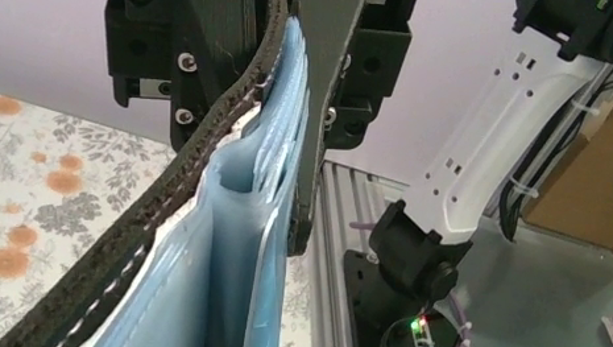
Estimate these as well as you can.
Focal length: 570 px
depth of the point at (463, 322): 693 millimeters
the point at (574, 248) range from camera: 976 millimeters
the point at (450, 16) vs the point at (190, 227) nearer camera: the point at (190, 227)
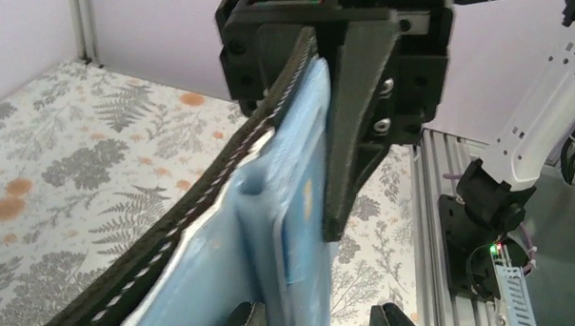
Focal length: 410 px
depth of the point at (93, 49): 893 millimeters
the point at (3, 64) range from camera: 703 millimeters
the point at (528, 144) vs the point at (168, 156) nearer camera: the point at (528, 144)
